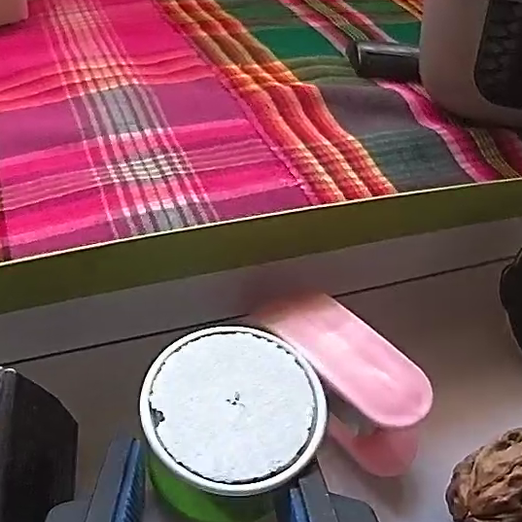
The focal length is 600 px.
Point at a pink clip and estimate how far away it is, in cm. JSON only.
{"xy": [381, 394], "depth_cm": 11.8}
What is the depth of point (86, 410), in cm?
13.8
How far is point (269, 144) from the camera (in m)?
0.211
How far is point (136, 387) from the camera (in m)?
0.143
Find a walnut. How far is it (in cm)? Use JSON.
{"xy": [516, 490], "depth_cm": 10.2}
